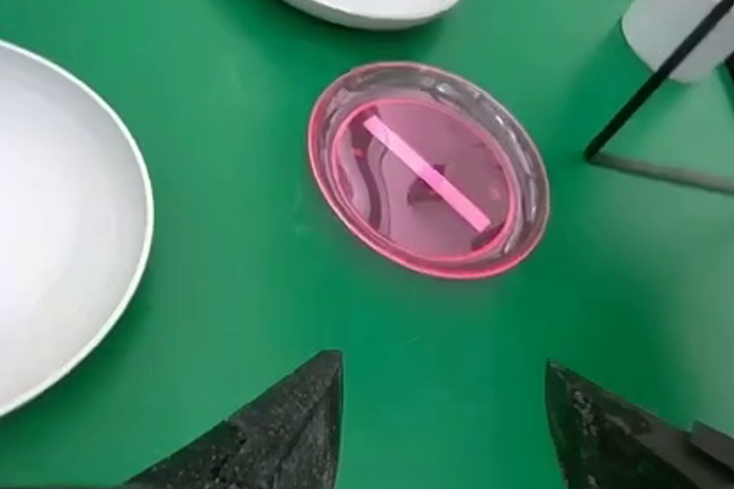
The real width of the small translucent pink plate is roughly 0.154 metres.
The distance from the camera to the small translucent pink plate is 0.353 metres.
